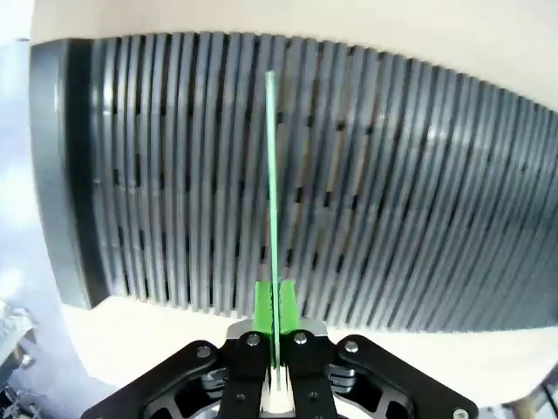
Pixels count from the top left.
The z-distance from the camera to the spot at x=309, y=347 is 10 centimeters.
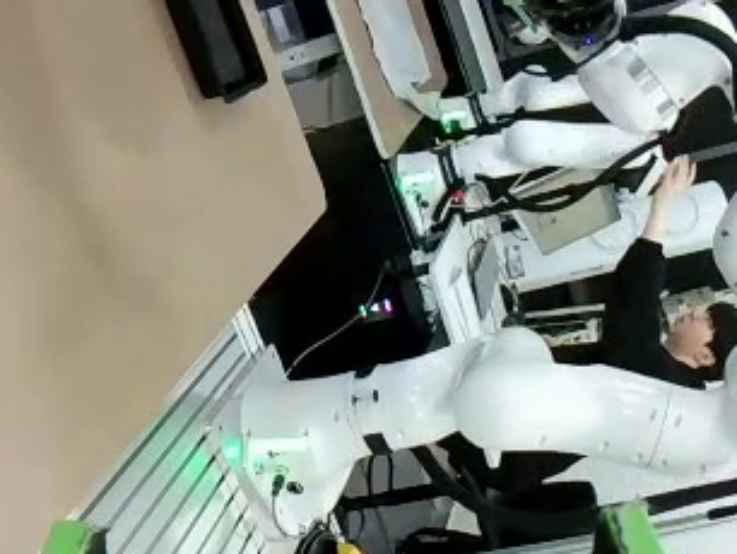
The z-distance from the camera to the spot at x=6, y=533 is 50 centimeters.
